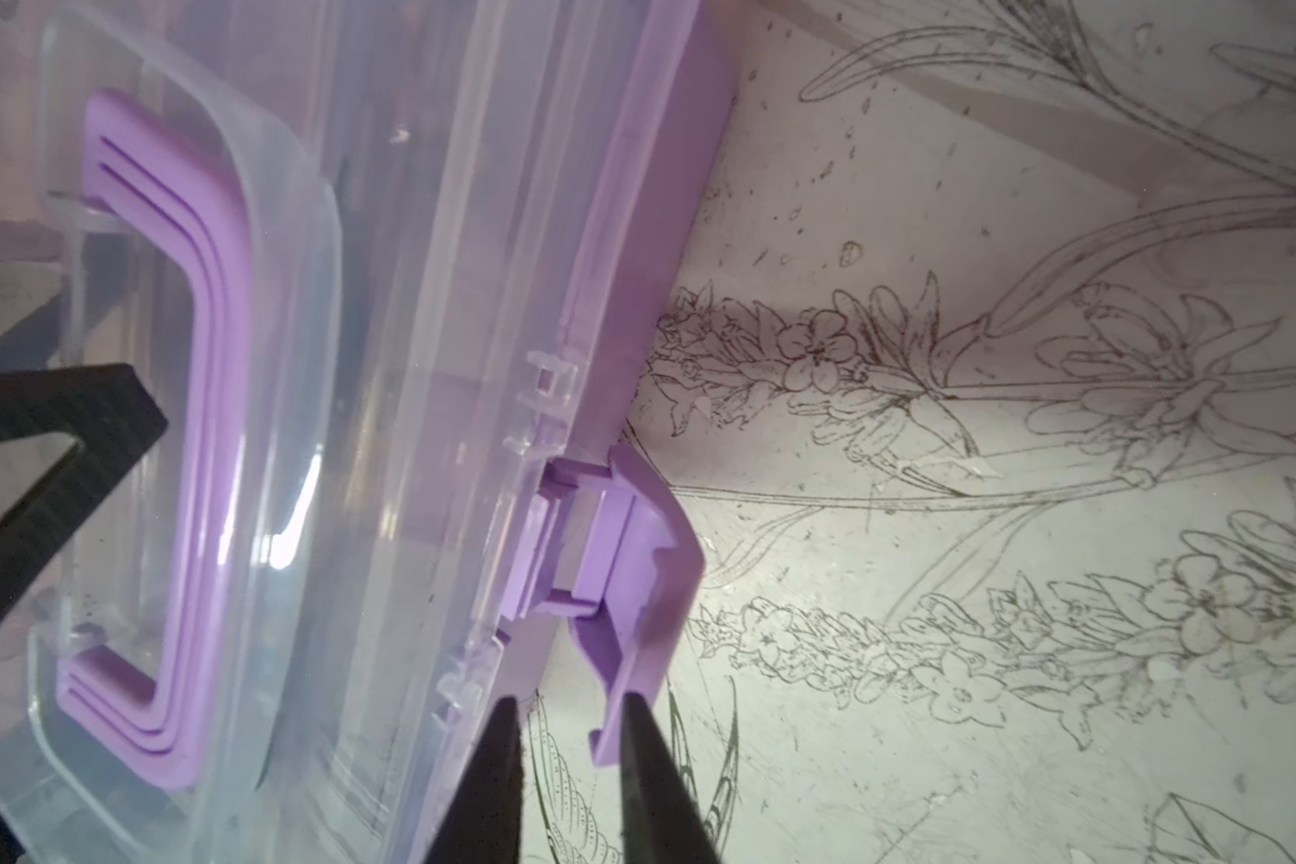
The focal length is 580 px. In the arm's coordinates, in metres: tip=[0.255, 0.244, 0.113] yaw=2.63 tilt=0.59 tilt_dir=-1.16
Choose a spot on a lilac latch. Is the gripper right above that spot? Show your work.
Lilac latch: pixel (615, 556)
Spot straight below the gripper: (644, 637)
Offset right in the image ≈ -0.012 m
Offset up in the image ≈ 0.011 m
Image right, in the arm's axes = (cos(yaw), sin(yaw)) = (cos(2.63), sin(2.63)) = (-0.872, 0.490)
Image up, in the arm's axes = (-sin(yaw), cos(yaw)) = (-0.490, -0.872)
Move = offset right × image right + offset up × image up = -0.012 × (-0.872, 0.490) + 0.011 × (-0.490, -0.872) = (0.005, -0.015) m
New position = tip + move = (0.255, 0.244) + (0.005, -0.015) = (0.260, 0.229) m
Distance to move = √(0.005² + (-0.015)²) = 0.016 m
Lined up (within 0.02 m)? 0.016 < 0.02, so yes
